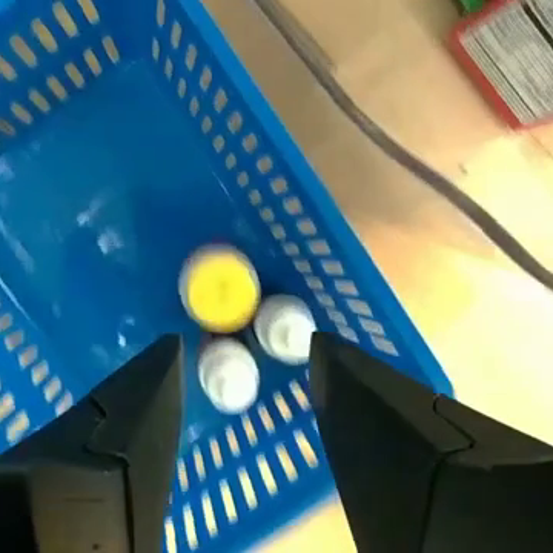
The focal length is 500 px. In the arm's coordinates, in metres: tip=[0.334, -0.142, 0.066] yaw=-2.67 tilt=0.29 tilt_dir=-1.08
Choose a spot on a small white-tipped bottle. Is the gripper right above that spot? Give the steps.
Small white-tipped bottle: at (284, 327)
Spot straight below the gripper: (247, 328)
Offset right in the image: about 0.011 m
Offset up in the image: about 0.001 m
Image right, in the arm's axes = (cos(yaw), sin(yaw)) = (cos(-2.67), sin(-2.67)) = (-0.891, -0.454)
Image up, in the arm's axes = (-sin(yaw), cos(yaw)) = (0.454, -0.891)
Move = offset right * image right + offset up * image up = 0.011 * (-0.891, -0.454) + 0.001 * (0.454, -0.891) = (-0.009, -0.006) m
Target = tip + move = (0.334, -0.142) + (-0.009, -0.006) = (0.325, -0.148) m
Length of the move = sqrt((-0.009)^2 + (-0.006)^2) = 0.011 m
Lined up (within 0.02 m)? 0.011 < 0.02, so yes
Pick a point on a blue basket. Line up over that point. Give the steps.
Blue basket: at (2, 198)
Spot straight below the gripper: (247, 328)
Offset right in the image: about -0.084 m
Offset up in the image: about 0.040 m
Image right, in the arm's axes = (cos(yaw), sin(yaw)) = (cos(-2.67), sin(-2.67)) = (-0.891, -0.454)
Image up, in the arm's axes = (-sin(yaw), cos(yaw)) = (0.454, -0.891)
Move = offset right * image right + offset up * image up = -0.084 * (-0.891, -0.454) + 0.040 * (0.454, -0.891) = (0.093, 0.002) m
Target = tip + move = (0.334, -0.142) + (0.093, 0.002) = (0.427, -0.140) m
Length of the move = sqrt(0.093^2 + 0.002^2) = 0.093 m
Lined up before moving (within 0.02 m)? 0.093 >= 0.02, so no
